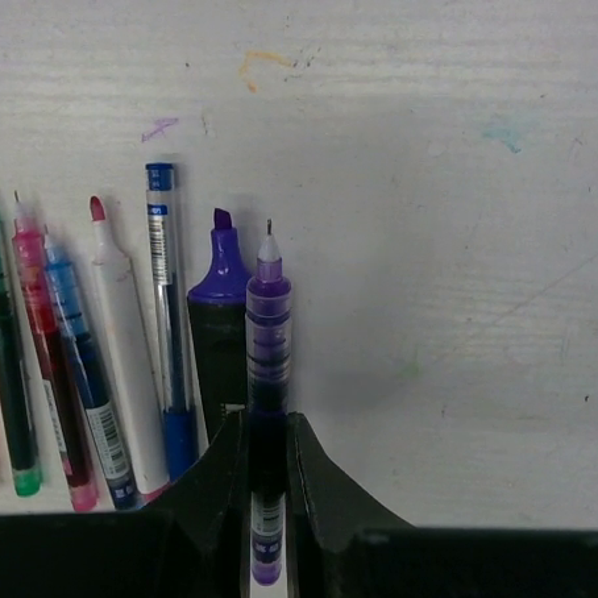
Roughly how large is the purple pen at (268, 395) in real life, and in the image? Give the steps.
True size ≈ 11.3 cm
Opposite edges: (268, 221), (268, 584)
Apparent size = 584 - 221 = 363 px
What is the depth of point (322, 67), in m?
0.14
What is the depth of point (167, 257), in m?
0.17
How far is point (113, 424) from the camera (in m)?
0.19
